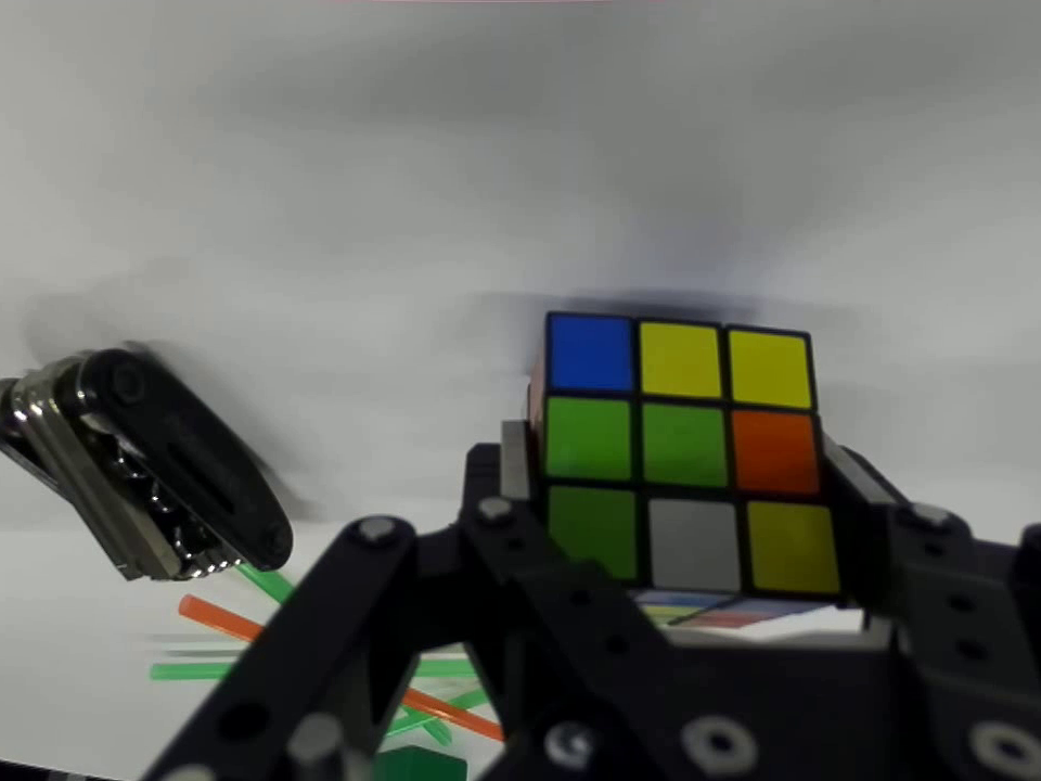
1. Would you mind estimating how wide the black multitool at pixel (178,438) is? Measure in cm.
4.5 centimeters.
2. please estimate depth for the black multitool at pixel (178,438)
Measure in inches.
7.8 inches.
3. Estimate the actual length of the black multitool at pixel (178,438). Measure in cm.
8.2 centimeters.
